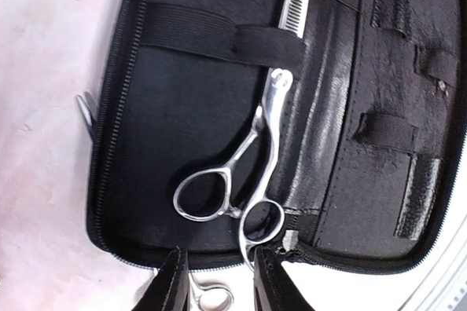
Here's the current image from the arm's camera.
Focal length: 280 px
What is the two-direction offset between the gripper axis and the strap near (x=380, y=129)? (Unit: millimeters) 85 millimeters right, then 26 millimeters up
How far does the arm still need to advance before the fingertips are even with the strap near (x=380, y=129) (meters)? 0.053 meters
